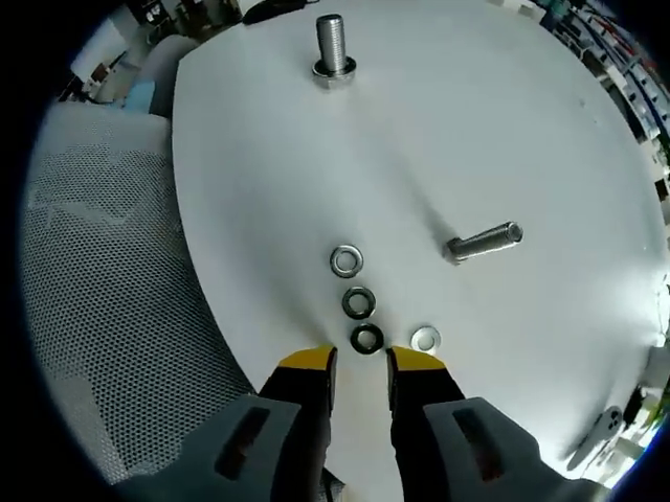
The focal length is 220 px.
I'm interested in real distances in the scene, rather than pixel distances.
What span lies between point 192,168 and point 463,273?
0.719 ft

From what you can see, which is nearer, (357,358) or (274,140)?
(357,358)

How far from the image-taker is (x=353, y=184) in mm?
131

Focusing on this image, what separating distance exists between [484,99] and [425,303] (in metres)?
0.187

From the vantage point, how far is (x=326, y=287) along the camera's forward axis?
0.124m

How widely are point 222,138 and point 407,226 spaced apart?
16.1 cm

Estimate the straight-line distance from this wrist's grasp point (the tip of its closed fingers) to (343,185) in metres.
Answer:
0.097

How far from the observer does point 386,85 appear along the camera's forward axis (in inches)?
5.60

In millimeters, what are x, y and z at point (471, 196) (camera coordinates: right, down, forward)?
(78, -37, 128)

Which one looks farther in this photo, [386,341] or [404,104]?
[404,104]

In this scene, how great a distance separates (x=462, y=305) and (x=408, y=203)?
70mm

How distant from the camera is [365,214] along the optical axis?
12.8 centimetres

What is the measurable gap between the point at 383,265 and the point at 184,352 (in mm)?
159

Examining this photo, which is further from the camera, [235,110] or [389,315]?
[235,110]

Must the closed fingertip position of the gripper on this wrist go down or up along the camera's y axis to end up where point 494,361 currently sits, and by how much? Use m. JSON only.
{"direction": "down", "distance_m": 0.018}

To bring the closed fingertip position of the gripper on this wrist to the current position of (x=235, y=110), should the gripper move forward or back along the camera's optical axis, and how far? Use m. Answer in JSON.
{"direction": "forward", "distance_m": 0.019}

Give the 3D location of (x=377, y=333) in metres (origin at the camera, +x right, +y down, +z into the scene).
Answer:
(0.014, 0.046, 0.119)

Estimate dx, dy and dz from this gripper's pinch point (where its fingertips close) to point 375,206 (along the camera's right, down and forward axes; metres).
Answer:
(0.002, -0.082, 0.001)

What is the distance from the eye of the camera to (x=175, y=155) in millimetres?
146

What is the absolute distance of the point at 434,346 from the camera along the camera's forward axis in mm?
117

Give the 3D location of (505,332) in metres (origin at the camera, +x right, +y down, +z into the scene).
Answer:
(0.102, 0.054, 0.116)

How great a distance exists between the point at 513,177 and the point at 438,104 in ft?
0.270

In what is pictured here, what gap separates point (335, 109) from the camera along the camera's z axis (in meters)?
0.140

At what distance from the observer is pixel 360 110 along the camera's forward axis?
139mm

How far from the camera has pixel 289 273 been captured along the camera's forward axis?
12.6cm
